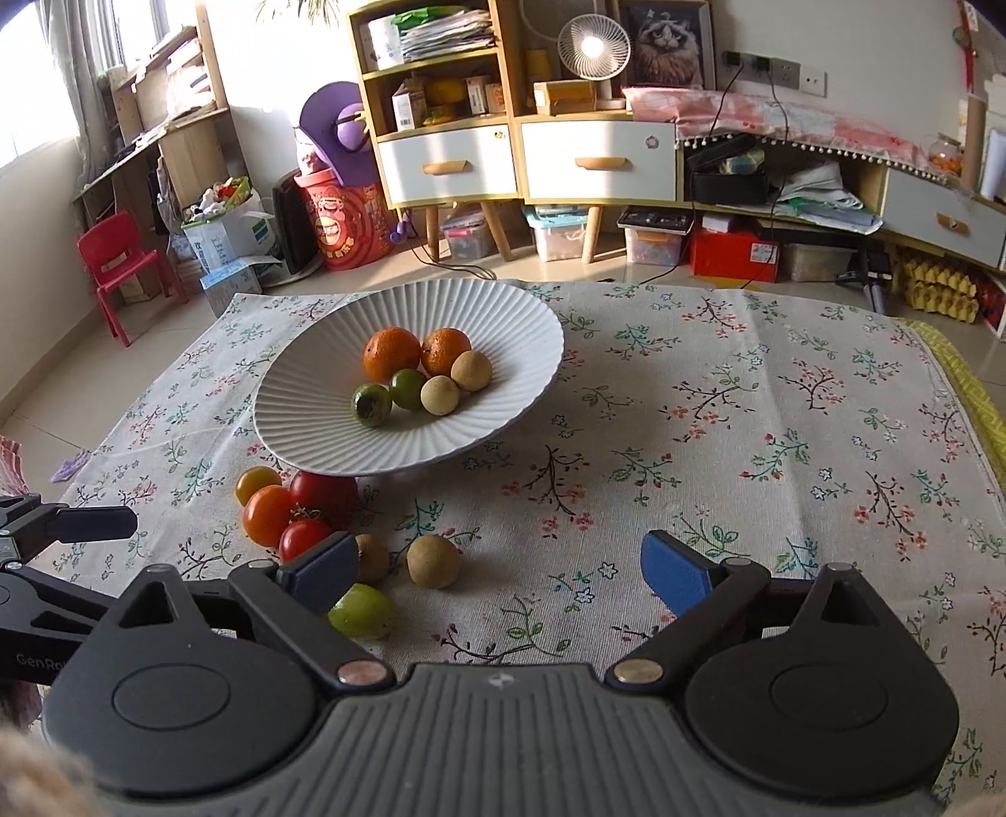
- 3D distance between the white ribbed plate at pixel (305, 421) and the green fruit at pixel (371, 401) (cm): 5
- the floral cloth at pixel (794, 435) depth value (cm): 25
